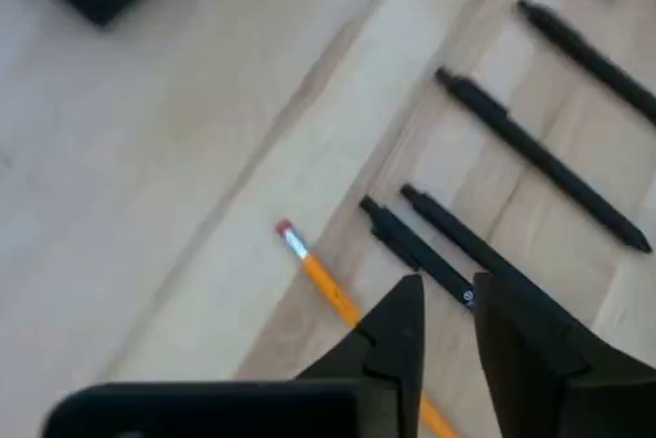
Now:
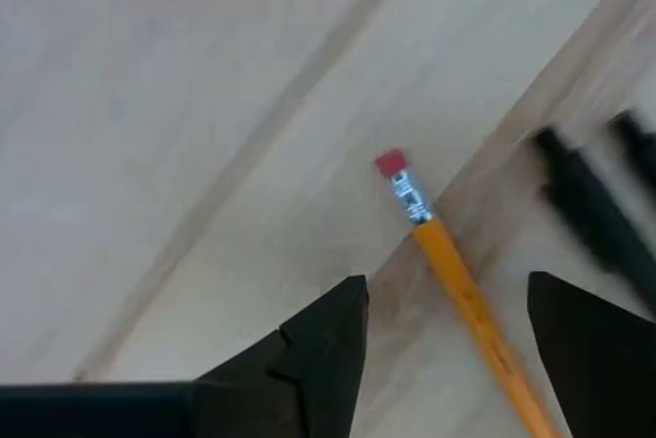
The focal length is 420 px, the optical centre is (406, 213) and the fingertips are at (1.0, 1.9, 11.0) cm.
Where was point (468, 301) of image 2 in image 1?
[340, 300]
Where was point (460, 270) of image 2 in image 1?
[333, 282]
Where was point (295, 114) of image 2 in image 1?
[227, 209]
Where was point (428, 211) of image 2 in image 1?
[308, 252]
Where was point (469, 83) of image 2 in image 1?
[322, 181]
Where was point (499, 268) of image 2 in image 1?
[357, 280]
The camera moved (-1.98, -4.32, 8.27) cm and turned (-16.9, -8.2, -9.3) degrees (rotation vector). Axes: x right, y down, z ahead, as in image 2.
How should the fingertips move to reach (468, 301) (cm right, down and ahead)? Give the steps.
In image 1: (340, 300)
Lens distortion: small
Corrected for the turn = (340, 300) rotated by (16.9, 8.2, 9.3) degrees = (398, 168)
Disparity in y = 168 - 301 = -133 px
Pixels from centre = 168 - 213 = -45 px
Depth = (focal length × move down - pixels from centre × move ahead) / disparity = (420 × (-4.32) - (-45) × 8.27) / (-133) = (-1814.4 - (-372.15)) / (-133) = -1442.25 / (-133) = 10.8 cm
Right of the camera = (x - centre x) × depth / focal length = (468 - 406) × 10.8 / 420 = 1.6 cm
Down from the camera = (y - centre y) × depth / focal length = (301 - 213) × 10.8 / 420 = 2.3 cm
Offset = (right, down, depth) - fingertips = (1.6, 2.3, 10.8) - (1.0, 1.9, 11.0) = (0.6, 0.4, -0.2) cm
Would the fingertips close on that exact spot? yes
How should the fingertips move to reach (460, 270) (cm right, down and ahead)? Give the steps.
In image 1: (333, 282)
Lens distortion: small
Corrected for the turn = (333, 282) rotated by (16.9, 8.2, 9.3) degrees = (394, 150)
Disparity in y = 150 - 270 = -120 px
Pixels from centre = 150 - 213 = -63 px
Depth = (focal length × move down - pixels from centre × move ahead) / disparity = (420 × (-4.32) - (-63) × 8.27) / (-120) = (-1814.4 - (-521.01)) / (-120) = -1293.39 / (-120) = 10.8 cm
Right of the camera = (x - centre x) × depth / focal length = (460 - 406) × 10.8 / 420 = 1.4 cm
Down from the camera = (y - centre y) × depth / focal length = (270 - 213) × 10.8 / 420 = 1.5 cm
Offset = (right, down, depth) - fingertips = (1.4, 1.5, 10.8) - (1.0, 1.9, 11.0) = (0.4, -0.4, -0.2) cm
Would the fingertips close on that exact spot? yes
